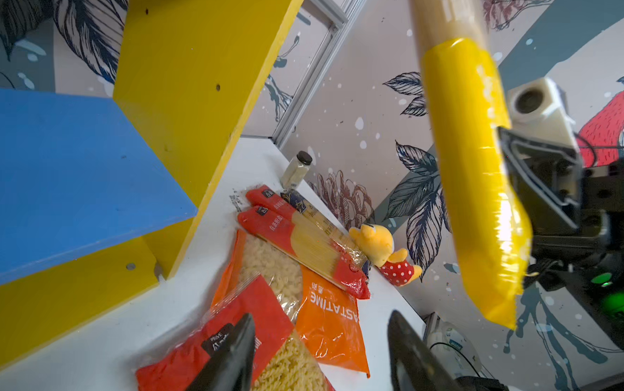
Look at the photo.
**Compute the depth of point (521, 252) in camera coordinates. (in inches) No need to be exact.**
Approximately 5 in.

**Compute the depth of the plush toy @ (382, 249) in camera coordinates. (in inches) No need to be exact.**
Approximately 24 in.

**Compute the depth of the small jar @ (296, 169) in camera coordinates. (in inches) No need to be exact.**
Approximately 25 in.

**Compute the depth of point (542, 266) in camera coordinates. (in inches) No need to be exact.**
Approximately 8 in.

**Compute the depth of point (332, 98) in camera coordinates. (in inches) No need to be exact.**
Approximately 30 in.

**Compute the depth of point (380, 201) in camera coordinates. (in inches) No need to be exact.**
Approximately 28 in.

